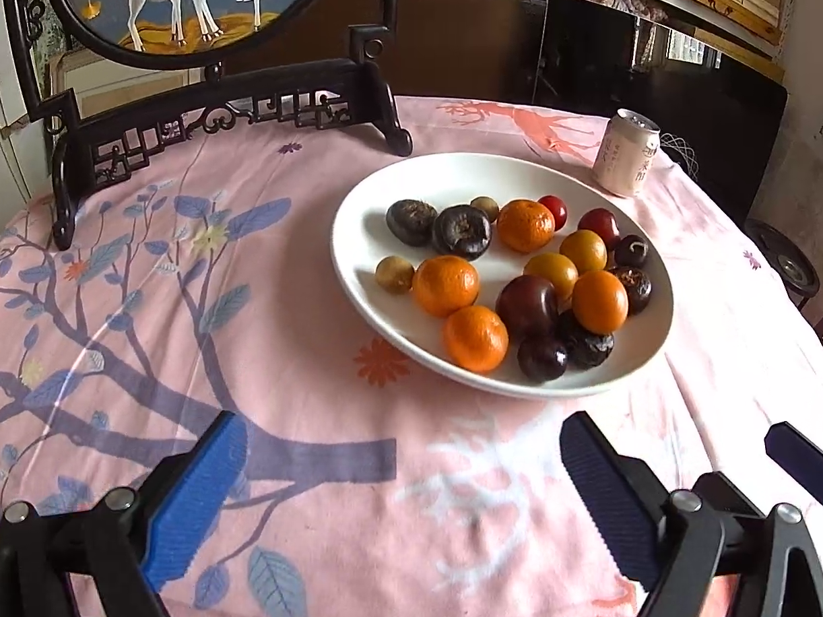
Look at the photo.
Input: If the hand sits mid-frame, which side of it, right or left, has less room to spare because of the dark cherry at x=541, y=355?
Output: right
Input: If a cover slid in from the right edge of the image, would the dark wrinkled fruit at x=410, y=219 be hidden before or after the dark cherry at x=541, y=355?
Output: after
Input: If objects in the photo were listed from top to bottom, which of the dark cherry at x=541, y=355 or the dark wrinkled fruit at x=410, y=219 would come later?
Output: the dark cherry
